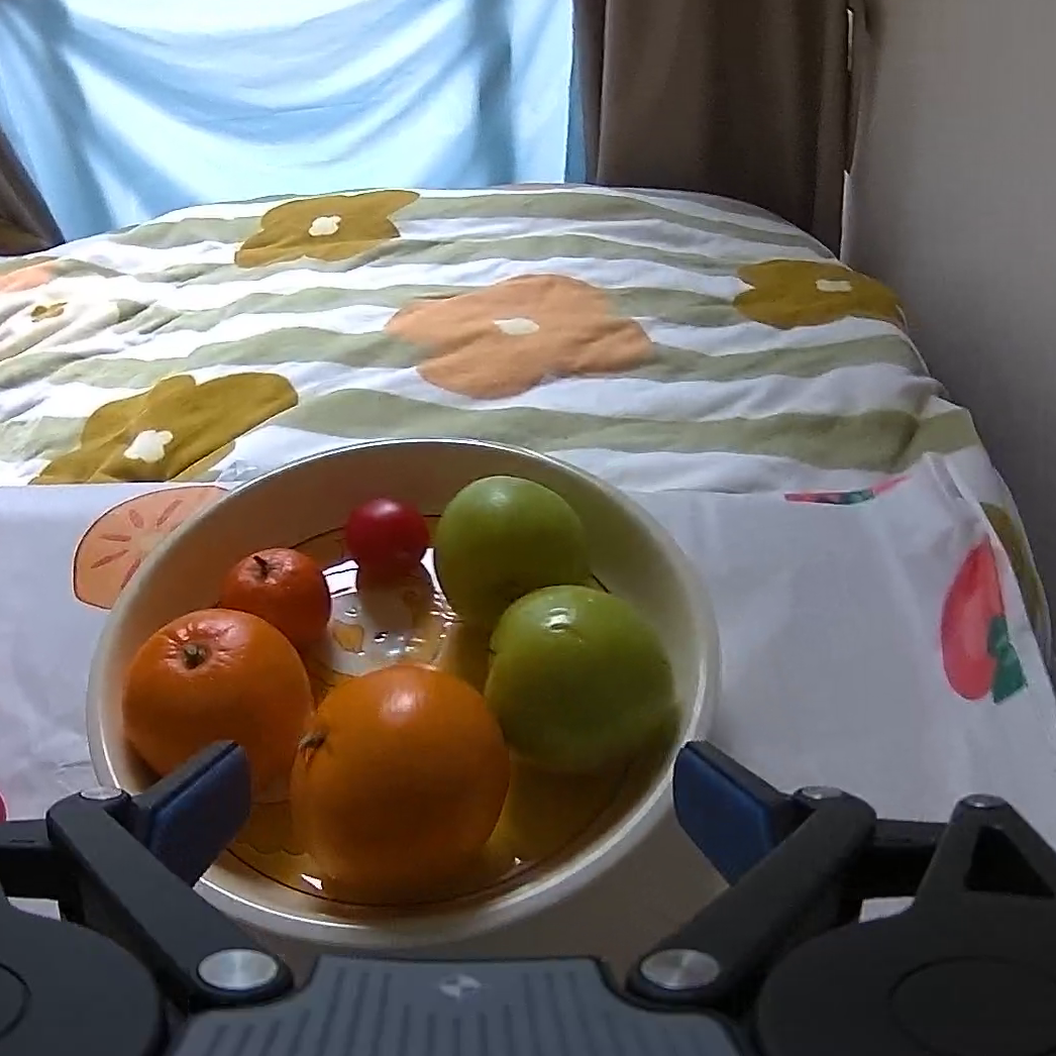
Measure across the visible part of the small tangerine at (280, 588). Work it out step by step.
Physical size ≈ 3.7 cm
Edge pixels: (237, 565), (328, 615)
Size in the image = √((328 - 237)² + (615 - 565)²) = 104 px
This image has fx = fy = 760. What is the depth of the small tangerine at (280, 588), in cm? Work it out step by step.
Depth = focal length · physical size / size in the image = 760 · 3.7 / 104 = 27.0 cm
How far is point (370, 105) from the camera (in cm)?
130.8
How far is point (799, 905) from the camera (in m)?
0.067
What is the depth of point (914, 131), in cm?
84.5
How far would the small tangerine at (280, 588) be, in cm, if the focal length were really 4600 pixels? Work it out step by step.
Depth = focal length · physical size / size in the image = 4600 · 3.7 / 104 = 163.7 cm
